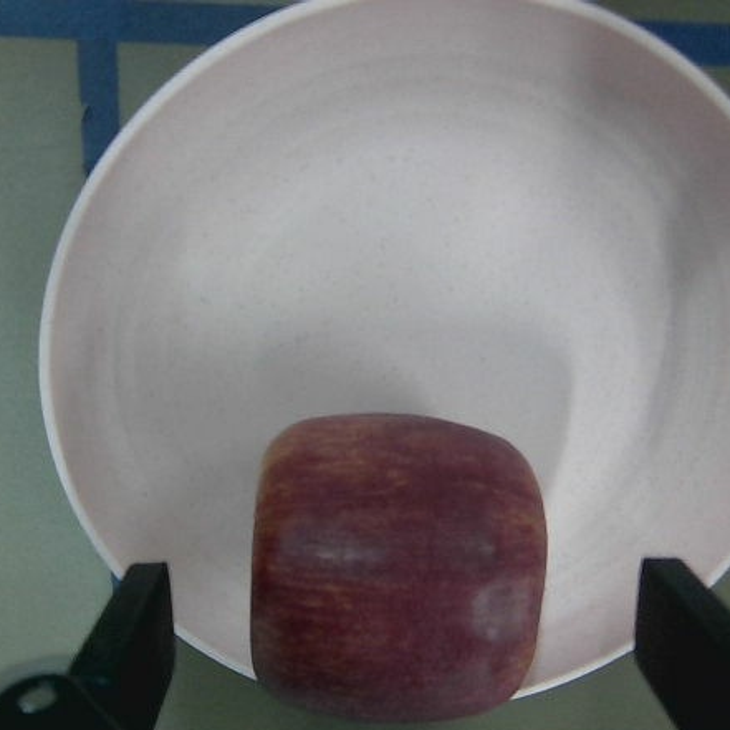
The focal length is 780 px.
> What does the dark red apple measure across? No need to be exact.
Around 62 millimeters across.
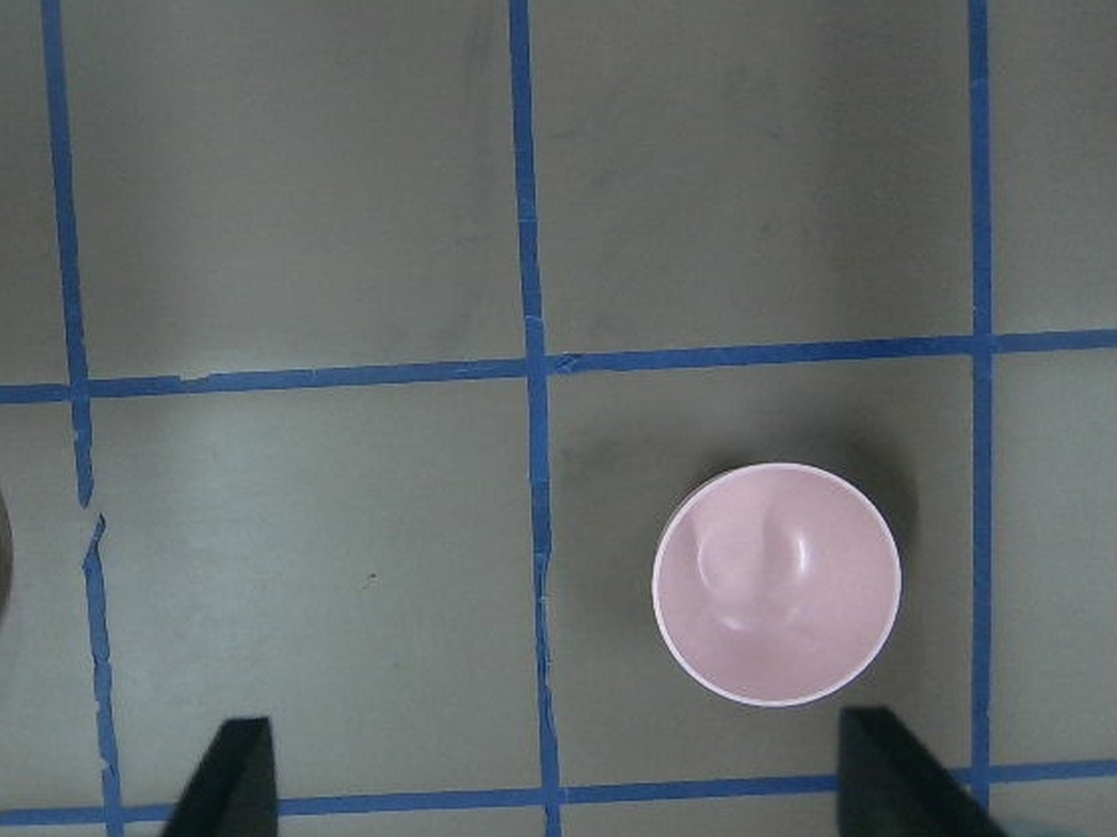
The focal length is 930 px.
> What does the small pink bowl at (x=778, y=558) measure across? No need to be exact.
Around 120 millimeters across.
